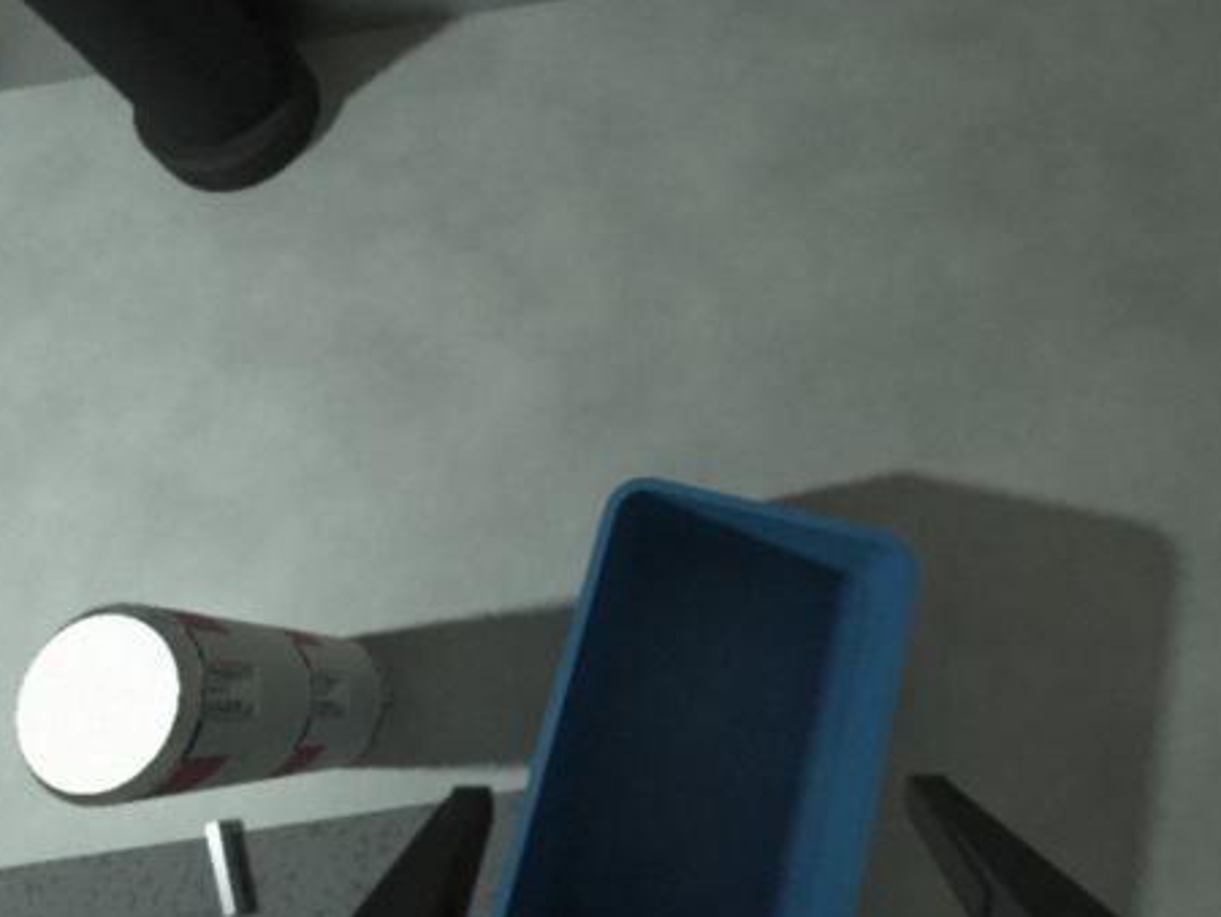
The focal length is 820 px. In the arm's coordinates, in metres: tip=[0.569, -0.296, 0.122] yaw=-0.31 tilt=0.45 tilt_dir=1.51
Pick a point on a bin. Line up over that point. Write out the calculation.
Bin: pixel (704, 763)
Spot straight below the gripper: (719, 744)
Offset right in the image ≈ -0.006 m
Offset up in the image ≈ -0.007 m
Image right, in the arm's axes = (cos(yaw), sin(yaw)) = (cos(-0.31), sin(-0.31)) = (0.952, -0.305)
Image up, in the arm's axes = (-sin(yaw), cos(yaw)) = (0.305, 0.952)
Move = offset right × image right + offset up × image up = -0.006 × (0.952, -0.305) + (-0.007) × (0.305, 0.952) = (-0.008, -0.005) m
Target = tip + move = (0.569, -0.296) + (-0.008, -0.005) = (0.561, -0.301) m
Distance to move = √((-0.008)² + (-0.005)²) = 0.009 m
Lined up before moving (within 0.02 m)? 0.009 < 0.02, so yes
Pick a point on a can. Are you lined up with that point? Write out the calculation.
Can: pixel (191, 704)
Spot straight below the gripper: (719, 744)
Offset right in the image ≈ -0.134 m
Offset up in the image ≈ 0.018 m
Image right, in the arm's axes = (cos(yaw), sin(yaw)) = (cos(-0.31), sin(-0.31)) = (0.952, -0.305)
Image up, in the arm's axes = (-sin(yaw), cos(yaw)) = (0.305, 0.952)
Move = offset right × image right + offset up × image up = -0.134 × (0.952, -0.305) + 0.018 × (0.305, 0.952) = (-0.122, 0.058) m
Target = tip + move = (0.569, -0.296) + (-0.122, 0.058) = (0.447, -0.238) m
Distance to move = √((-0.122)² + 0.058²) = 0.135 m
Lined up (within 0.02 m)? 0.135 ≥ 0.02, so no
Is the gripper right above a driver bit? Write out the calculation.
Driver bit: pixel (226, 866)
Spot straight below the gripper: (719, 744)
Offset right in the image ≈ -0.196 m
Offset up in the image ≈ -0.044 m
Image right, in the arm's axes = (cos(yaw), sin(yaw)) = (cos(-0.31), sin(-0.31)) = (0.952, -0.305)
Image up, in the arm's axes = (-sin(yaw), cos(yaw)) = (0.305, 0.952)
Move = offset right × image right + offset up × image up = -0.196 × (0.952, -0.305) + (-0.044) × (0.305, 0.952) = (-0.200, 0.018) m
Target = tip + move = (0.569, -0.296) + (-0.200, 0.018) = (0.369, -0.278) m
Distance to move = √((-0.200)² + 0.018²) = 0.201 m
Lined up (within 0.02 m)? 0.201 ≥ 0.02, so no
